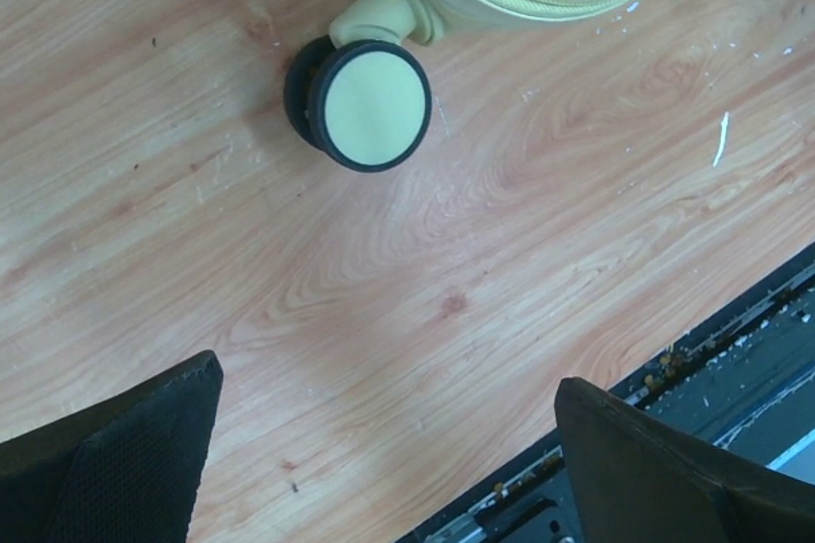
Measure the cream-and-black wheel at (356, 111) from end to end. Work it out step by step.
Real span ≈ 5.0 cm
Edge pixels: (352, 168), (362, 40)
Span in pixels = √((362 - 352)² + (168 - 40)²) = 128 px
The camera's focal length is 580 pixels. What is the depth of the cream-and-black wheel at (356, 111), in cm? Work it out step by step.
Depth = focal length · real span / span in pixels = 580 · 5.0 / 128 = 22.7 cm
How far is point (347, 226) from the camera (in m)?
0.306
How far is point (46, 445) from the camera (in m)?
0.092
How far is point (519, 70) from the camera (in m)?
0.316
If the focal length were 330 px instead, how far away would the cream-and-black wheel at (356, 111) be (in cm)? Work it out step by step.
Depth = focal length · real span / span in pixels = 330 · 5.0 / 128 = 12.9 cm
